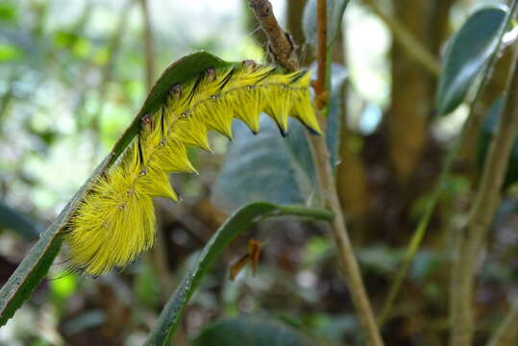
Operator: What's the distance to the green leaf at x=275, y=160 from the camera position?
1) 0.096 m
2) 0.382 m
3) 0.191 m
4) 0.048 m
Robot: 3
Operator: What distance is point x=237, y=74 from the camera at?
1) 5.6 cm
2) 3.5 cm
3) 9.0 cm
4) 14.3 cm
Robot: 4
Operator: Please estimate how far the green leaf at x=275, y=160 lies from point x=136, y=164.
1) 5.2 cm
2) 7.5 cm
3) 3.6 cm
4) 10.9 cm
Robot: 1
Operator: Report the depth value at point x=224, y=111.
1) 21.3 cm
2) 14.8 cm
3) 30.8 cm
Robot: 2
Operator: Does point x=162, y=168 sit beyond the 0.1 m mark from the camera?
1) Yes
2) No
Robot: 1
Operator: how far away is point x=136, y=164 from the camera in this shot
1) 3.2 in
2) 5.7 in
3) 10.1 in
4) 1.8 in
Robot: 2
